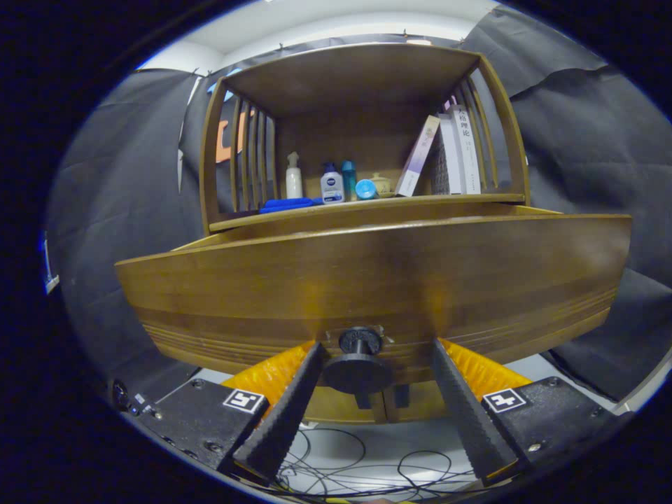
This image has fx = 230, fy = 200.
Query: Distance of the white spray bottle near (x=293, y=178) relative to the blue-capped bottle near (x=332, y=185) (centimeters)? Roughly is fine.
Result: 12 centimeters
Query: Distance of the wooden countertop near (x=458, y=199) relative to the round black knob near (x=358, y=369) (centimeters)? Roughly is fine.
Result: 29 centimeters
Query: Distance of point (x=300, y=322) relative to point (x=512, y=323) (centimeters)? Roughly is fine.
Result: 15 centimeters
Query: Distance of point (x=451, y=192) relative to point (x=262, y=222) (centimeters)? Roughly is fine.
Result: 38 centimeters
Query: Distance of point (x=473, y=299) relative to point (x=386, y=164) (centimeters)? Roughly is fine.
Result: 59 centimeters
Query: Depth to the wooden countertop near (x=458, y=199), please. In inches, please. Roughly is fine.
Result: 11 inches
